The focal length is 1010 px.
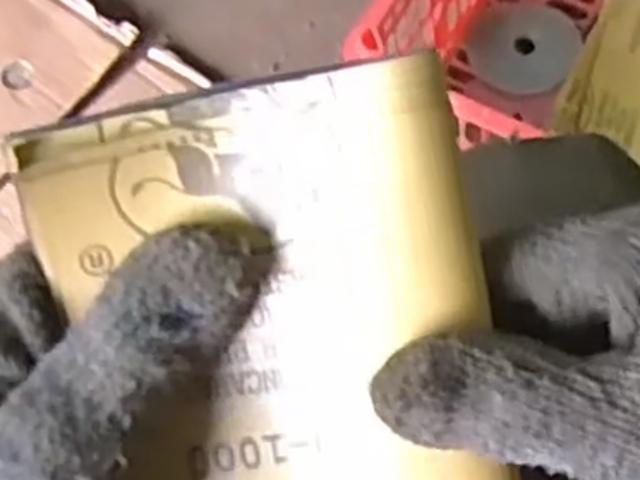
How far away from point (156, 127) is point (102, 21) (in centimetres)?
58.0

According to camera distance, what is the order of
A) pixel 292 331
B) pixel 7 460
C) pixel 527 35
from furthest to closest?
pixel 527 35 > pixel 292 331 > pixel 7 460

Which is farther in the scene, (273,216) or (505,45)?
(505,45)

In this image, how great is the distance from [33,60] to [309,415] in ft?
1.98

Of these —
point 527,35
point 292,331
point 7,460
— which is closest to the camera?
point 7,460

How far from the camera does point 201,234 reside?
0.25m

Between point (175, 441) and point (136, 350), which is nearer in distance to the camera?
point (136, 350)

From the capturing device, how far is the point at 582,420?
23.6 centimetres

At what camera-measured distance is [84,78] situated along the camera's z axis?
79.3 cm

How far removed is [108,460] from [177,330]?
0.115 ft

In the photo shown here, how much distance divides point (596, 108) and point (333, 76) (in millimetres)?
499

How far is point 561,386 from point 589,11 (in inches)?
22.98

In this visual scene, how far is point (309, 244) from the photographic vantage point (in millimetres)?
259

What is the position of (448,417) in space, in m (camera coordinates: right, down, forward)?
(0.031, 0.043, 0.243)

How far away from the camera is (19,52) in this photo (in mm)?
808

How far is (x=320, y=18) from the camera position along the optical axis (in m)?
0.81

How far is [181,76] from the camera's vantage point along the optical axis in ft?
2.63

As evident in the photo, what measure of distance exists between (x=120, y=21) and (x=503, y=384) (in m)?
0.64

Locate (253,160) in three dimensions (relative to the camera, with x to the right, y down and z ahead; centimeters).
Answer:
(-1.6, -2.0, 25.6)

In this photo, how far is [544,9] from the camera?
2.447 ft

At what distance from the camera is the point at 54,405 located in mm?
246

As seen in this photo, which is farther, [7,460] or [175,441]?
[175,441]

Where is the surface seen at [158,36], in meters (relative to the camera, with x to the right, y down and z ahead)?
(-0.126, -0.160, 0.824)
